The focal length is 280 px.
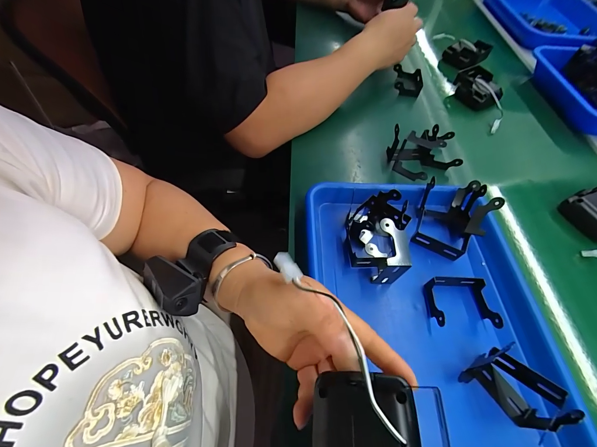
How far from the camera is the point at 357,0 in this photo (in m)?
0.637

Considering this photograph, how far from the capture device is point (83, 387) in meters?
0.164

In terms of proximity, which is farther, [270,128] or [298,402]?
[270,128]

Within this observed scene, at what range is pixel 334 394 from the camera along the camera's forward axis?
181 mm

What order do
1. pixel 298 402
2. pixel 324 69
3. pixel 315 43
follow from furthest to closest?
pixel 315 43 → pixel 324 69 → pixel 298 402

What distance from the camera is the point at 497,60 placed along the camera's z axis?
91.8 centimetres

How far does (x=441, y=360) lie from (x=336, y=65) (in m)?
0.437

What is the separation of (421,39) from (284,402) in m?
0.812

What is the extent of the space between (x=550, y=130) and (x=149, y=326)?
0.781 m

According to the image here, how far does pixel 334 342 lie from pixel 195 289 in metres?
0.126

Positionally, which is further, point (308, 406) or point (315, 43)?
point (315, 43)

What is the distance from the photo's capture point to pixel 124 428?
0.585 ft

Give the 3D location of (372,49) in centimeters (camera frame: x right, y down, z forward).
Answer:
(12.5, -29.5, 47.7)

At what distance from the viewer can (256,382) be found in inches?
18.64

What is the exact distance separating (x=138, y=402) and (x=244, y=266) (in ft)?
0.390

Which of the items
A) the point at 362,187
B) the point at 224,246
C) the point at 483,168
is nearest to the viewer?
the point at 224,246

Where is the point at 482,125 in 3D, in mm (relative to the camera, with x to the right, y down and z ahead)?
(347, -184, 531)

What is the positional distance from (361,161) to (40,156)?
37.6 cm

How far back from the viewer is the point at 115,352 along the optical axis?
0.592 feet

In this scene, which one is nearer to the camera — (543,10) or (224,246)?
(224,246)

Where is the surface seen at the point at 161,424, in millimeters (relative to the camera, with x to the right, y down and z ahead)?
(-96, 141, 198)

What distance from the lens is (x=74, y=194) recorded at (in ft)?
0.660

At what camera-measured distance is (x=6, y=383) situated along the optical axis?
0.448 feet
